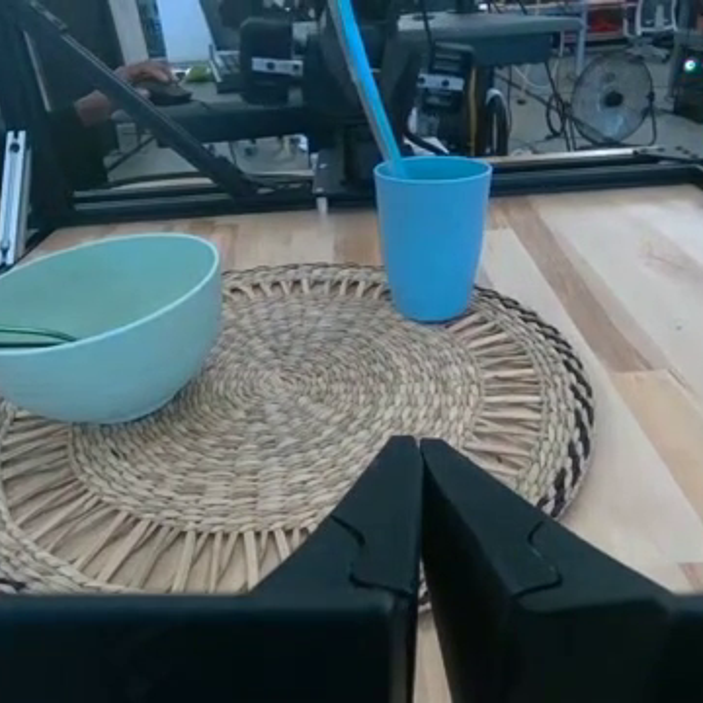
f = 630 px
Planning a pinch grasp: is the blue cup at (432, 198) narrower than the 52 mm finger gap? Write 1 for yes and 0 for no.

0

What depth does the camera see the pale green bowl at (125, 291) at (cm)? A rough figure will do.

About 43 cm from the camera.

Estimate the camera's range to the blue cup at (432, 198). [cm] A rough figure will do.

40 cm or so.

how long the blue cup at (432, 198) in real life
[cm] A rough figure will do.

I'd guess 12 cm.

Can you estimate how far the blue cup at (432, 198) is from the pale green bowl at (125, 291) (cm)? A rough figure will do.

Straight line: 22 cm.

